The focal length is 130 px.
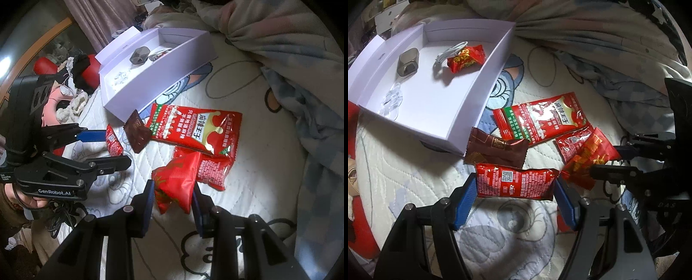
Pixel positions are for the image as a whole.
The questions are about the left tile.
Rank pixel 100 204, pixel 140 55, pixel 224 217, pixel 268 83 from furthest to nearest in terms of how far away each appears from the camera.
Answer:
pixel 140 55
pixel 100 204
pixel 268 83
pixel 224 217

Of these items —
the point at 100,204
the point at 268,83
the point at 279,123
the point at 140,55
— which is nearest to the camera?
the point at 279,123

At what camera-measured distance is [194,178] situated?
0.103 metres

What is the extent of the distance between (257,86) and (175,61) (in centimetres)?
13.4

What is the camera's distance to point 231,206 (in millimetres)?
118

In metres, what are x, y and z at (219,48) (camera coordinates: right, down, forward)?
(0.106, -0.220, 0.215)

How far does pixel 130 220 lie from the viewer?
0.070m

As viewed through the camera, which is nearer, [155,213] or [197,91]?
[155,213]

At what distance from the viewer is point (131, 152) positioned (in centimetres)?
19.9

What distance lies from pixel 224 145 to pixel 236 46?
24.5cm

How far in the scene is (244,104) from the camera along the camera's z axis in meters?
0.151

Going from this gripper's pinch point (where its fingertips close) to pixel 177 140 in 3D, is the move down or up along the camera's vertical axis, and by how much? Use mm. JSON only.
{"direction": "up", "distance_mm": 46}

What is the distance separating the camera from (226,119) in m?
0.147

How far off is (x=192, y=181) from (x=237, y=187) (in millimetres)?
59

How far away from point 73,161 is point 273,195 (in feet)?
0.702

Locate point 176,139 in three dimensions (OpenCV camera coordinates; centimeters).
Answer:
(0.7, -1.2, 16.5)

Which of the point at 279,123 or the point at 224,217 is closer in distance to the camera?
the point at 224,217

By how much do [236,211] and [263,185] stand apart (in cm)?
4.0

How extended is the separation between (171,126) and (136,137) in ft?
0.178

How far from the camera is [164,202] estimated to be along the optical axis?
11.8 centimetres

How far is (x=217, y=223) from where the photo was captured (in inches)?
2.60

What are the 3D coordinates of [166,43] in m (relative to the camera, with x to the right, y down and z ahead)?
(-0.015, -0.319, 0.305)

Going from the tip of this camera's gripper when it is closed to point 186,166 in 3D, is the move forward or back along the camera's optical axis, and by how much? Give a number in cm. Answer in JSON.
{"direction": "back", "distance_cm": 2.0}

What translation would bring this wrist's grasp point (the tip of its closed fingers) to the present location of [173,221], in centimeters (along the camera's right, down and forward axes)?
(0.1, 4.8, 0.9)

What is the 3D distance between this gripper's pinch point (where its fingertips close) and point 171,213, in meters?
0.041

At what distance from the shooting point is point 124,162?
15.1 cm

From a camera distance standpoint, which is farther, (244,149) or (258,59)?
(258,59)
